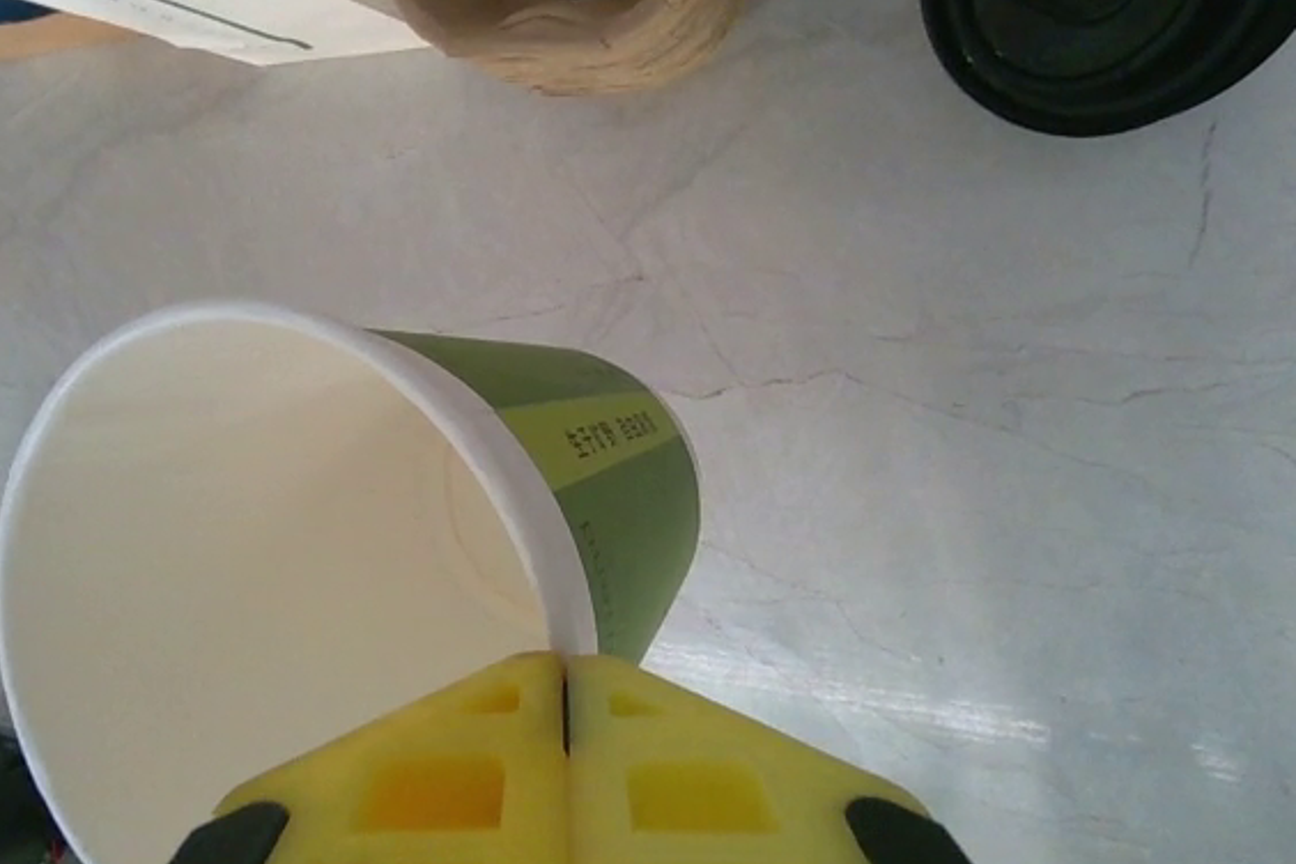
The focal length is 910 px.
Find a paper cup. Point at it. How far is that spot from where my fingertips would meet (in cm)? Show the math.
Where the fingertips would meet: at (564, 704), depth ~ 9.3 cm
Paper cup: at (281, 522), depth ~ 16.1 cm
Ahead = object depth - fingertip depth = 16.1 - 9.3 = 6.8 cm
Right of the fingertips ~ -4.9 cm
Down from the fingertips ~ -0.7 cm
Straight-line distance = sqrt(ahead**2 + right**2 + down**2) = sqrt(6.8**2 + (-4.9)**2 + (-0.7)**2) = 8.4 cm
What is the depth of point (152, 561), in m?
0.142
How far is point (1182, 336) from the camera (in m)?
0.283
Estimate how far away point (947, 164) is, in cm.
30.7
